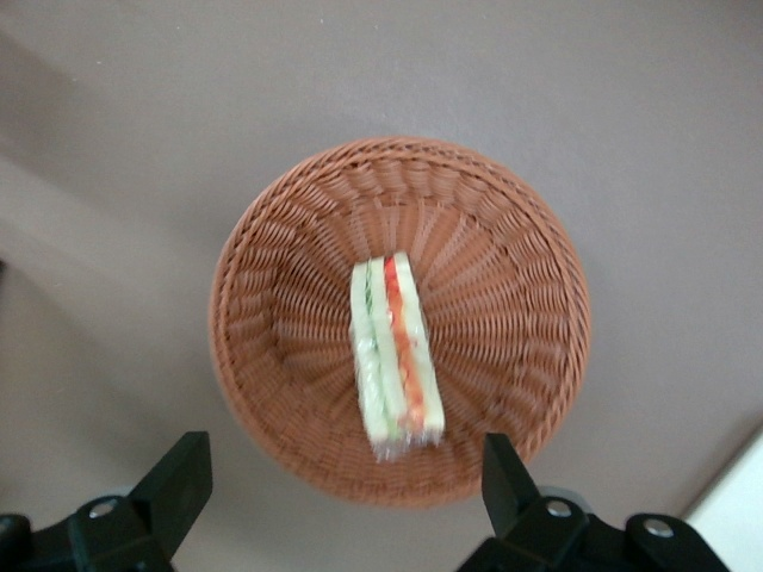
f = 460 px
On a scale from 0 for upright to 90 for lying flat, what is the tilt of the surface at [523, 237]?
30 degrees.

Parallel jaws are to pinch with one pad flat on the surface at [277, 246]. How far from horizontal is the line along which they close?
29 degrees.

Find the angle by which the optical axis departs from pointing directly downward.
10 degrees.

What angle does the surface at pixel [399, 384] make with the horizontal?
48 degrees.

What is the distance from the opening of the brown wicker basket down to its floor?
0.044 m.

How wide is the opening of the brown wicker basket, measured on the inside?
0.273 m.

